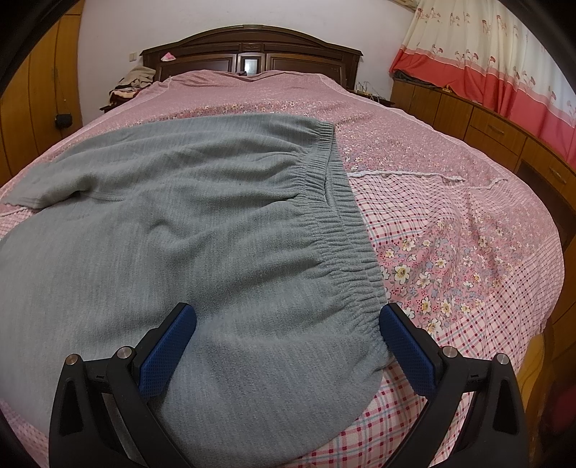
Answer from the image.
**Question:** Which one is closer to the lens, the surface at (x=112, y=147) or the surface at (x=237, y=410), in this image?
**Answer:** the surface at (x=237, y=410)

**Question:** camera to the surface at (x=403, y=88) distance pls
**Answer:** 1.539 m

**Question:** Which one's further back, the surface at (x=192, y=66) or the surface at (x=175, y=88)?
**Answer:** the surface at (x=192, y=66)

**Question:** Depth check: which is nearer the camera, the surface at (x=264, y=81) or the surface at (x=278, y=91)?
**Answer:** the surface at (x=278, y=91)

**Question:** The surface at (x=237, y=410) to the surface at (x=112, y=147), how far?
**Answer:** 0.280 m

